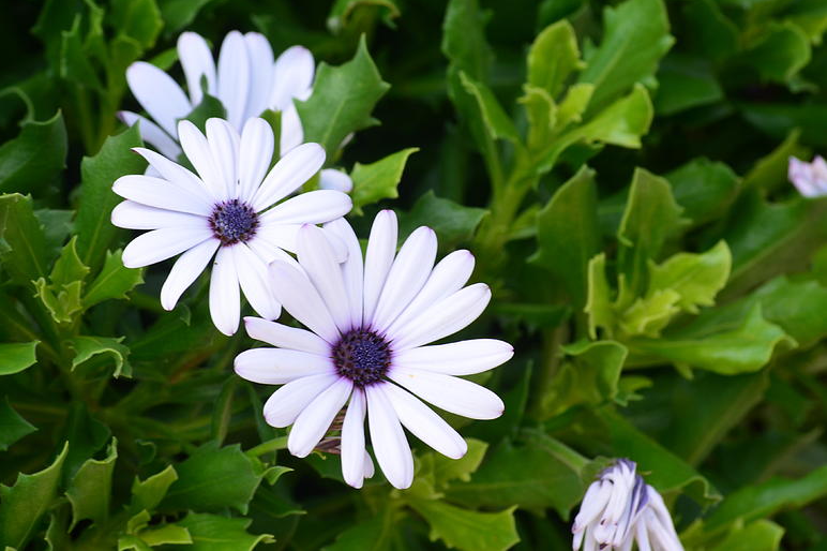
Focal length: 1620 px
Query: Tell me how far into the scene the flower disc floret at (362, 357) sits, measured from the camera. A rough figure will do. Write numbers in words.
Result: thirty-six centimetres
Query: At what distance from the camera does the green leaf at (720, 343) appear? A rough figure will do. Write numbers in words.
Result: forty-six centimetres
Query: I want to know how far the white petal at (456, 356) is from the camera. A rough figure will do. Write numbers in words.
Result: thirty-six centimetres
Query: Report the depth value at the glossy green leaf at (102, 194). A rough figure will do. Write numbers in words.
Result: thirty-nine centimetres
